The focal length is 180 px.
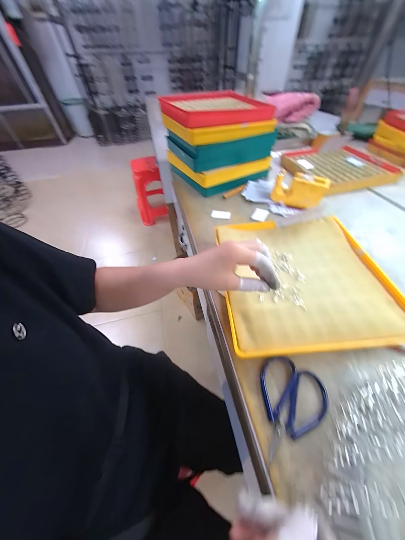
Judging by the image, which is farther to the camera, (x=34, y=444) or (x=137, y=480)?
(x=137, y=480)

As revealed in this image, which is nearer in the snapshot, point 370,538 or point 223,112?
point 370,538

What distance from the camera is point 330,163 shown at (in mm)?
677

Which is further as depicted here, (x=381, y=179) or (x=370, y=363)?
(x=381, y=179)

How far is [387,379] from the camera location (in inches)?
9.20

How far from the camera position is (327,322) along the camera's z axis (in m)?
0.274

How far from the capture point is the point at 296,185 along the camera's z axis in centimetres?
48.1

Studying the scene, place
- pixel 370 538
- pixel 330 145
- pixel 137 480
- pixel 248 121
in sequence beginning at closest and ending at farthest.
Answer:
pixel 370 538 < pixel 137 480 < pixel 248 121 < pixel 330 145

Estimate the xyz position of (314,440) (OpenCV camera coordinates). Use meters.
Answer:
(0.130, 0.198, 0.210)

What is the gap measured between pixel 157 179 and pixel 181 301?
1055mm

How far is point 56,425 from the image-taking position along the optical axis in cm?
20.8

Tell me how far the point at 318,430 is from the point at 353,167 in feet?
2.641

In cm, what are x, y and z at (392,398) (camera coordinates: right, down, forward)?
(23.7, 16.1, 22.6)

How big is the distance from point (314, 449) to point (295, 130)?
1093 millimetres

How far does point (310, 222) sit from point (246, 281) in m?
0.276

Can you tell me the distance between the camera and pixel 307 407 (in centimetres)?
23.0

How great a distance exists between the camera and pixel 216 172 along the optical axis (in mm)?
523

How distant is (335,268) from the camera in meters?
0.329

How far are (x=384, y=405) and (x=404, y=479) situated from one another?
0.065m

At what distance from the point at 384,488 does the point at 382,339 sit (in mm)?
154

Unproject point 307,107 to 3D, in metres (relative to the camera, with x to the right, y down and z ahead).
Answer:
(0.463, -0.717, 0.797)

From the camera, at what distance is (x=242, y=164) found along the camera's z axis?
54.1 centimetres

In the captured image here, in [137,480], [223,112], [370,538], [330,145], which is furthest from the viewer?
[330,145]
